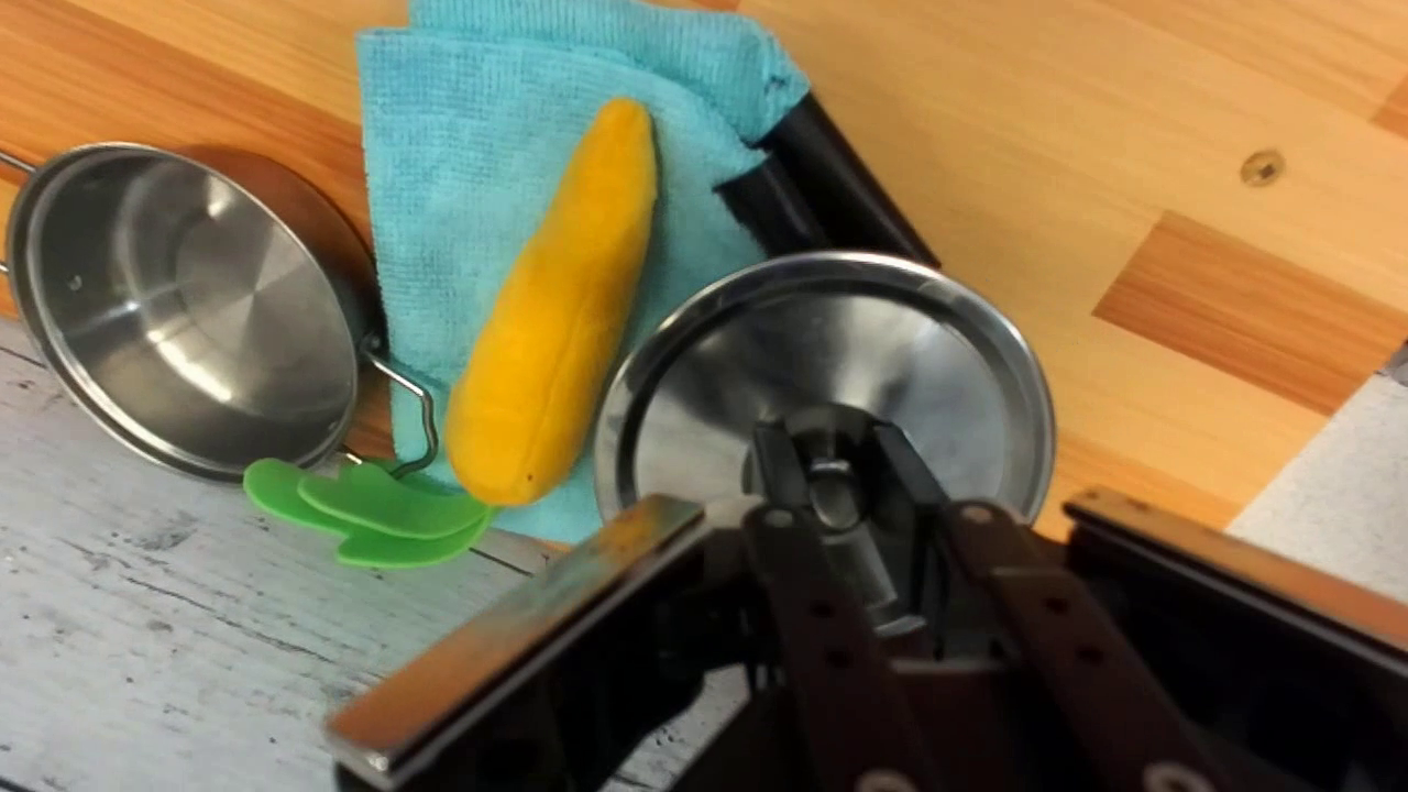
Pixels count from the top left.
Let me know the depth of the blue cloth. Answer in meters. Answer: 0.192
Let me know the depth of the yellow squash. Answer in meters. Answer: 0.189
Let me know the depth of the silver pot @ 207,337. Answer in meters. Answer: 0.243
The yellow squash less wide than 0.07 metres? Return a boolean. Answer: True
What would a ruler say the yellow squash is, lengthwise (meters)? Answer: 0.097
